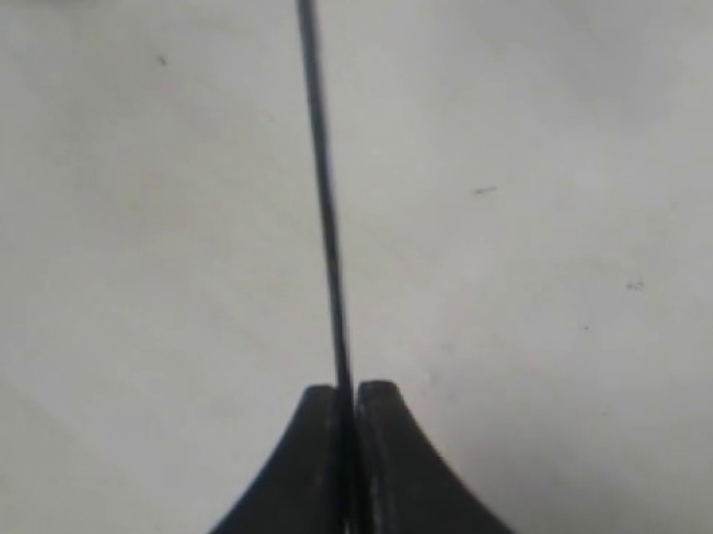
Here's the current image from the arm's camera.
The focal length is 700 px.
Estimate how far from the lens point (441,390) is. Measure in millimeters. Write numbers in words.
one hundred seventy-three millimetres

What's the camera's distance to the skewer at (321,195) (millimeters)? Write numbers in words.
one hundred sixty-two millimetres

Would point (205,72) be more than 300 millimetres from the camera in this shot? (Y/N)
N

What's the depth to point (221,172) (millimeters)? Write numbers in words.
one hundred sixty-three millimetres

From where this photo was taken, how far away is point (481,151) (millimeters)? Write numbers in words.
one hundred fifty-five millimetres

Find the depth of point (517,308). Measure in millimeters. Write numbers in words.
one hundred sixty-five millimetres

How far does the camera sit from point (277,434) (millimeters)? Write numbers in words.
one hundred eighty-one millimetres

